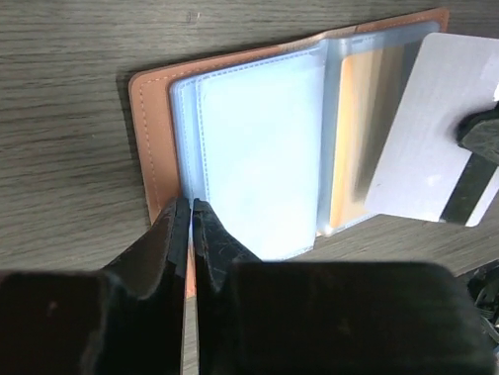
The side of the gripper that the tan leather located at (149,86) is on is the left.
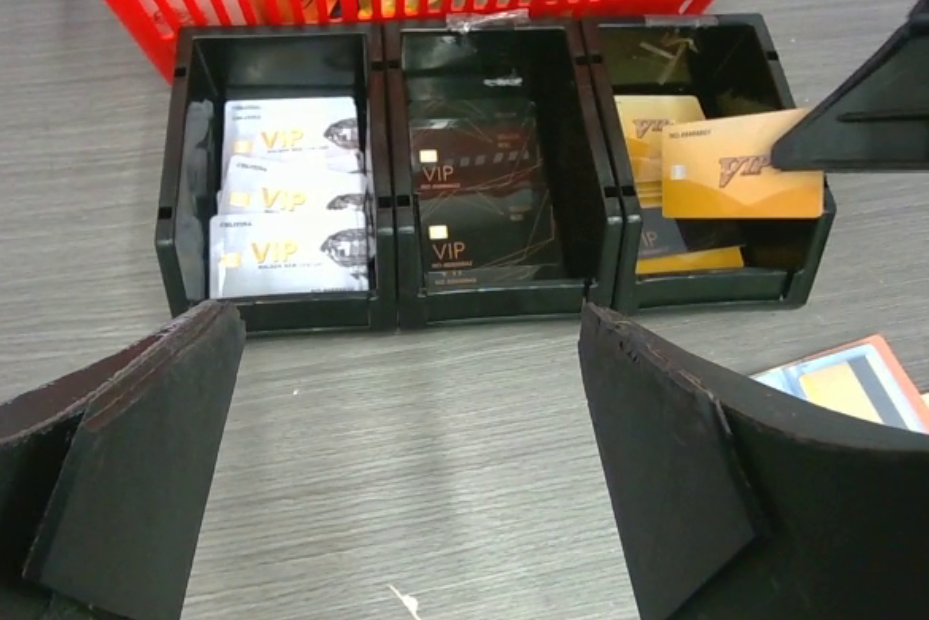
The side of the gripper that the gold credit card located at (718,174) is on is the right.
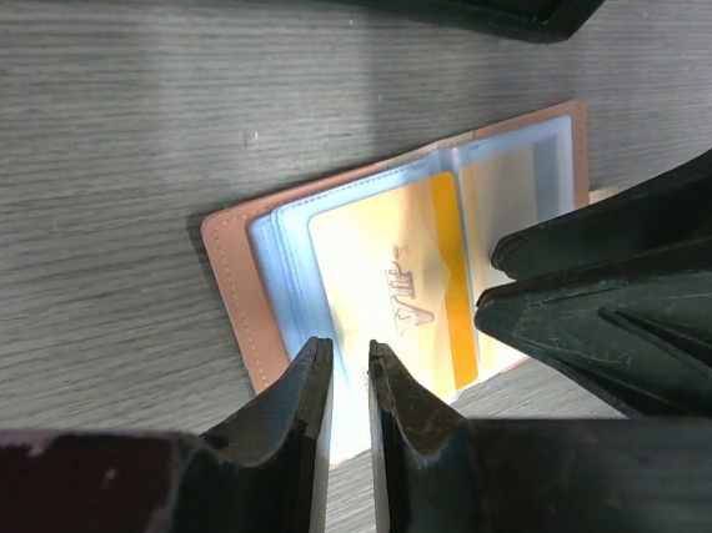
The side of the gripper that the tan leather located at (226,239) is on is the left.
